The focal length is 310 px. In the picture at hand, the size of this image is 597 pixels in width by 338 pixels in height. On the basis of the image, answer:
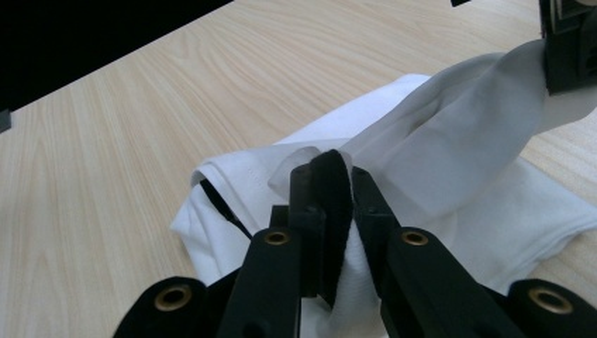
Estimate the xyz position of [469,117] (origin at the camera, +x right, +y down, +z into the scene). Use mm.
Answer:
(66, -20, 116)

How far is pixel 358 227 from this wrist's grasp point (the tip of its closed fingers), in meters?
0.033

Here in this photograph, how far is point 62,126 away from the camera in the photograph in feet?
1.013

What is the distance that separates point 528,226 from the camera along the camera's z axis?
15.5 centimetres

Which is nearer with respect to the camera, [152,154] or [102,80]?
[152,154]

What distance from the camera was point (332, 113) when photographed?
0.228 m

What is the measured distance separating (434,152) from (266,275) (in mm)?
87

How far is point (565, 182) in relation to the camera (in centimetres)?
16.7

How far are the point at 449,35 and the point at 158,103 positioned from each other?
0.908 ft

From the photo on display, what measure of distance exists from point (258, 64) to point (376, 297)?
268 mm

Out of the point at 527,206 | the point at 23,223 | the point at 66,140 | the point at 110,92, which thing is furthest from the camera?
the point at 110,92

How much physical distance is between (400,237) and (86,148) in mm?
300

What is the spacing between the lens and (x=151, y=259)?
0.627ft

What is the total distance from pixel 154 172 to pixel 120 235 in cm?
5.4

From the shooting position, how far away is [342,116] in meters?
0.222

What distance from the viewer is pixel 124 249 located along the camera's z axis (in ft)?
0.655

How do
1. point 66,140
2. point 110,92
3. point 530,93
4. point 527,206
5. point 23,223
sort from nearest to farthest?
point 530,93 → point 527,206 → point 23,223 → point 66,140 → point 110,92

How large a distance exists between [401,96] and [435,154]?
0.111m

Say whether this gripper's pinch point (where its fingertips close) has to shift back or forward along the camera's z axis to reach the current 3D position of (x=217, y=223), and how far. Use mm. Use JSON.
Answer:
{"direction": "forward", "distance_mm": 49}

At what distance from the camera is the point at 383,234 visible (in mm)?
78

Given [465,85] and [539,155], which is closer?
[465,85]

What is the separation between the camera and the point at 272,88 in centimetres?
27.4

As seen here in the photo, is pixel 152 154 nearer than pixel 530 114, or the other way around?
pixel 530 114

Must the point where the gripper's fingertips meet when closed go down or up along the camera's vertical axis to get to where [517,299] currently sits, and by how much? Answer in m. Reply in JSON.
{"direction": "down", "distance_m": 0.017}

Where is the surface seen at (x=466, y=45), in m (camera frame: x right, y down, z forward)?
(0.142, -0.104, 0.255)

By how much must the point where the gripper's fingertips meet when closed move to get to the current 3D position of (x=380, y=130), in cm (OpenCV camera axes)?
(2.9, -2.4, 2.7)

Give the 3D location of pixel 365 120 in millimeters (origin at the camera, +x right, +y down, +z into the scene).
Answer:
(47, -34, 213)
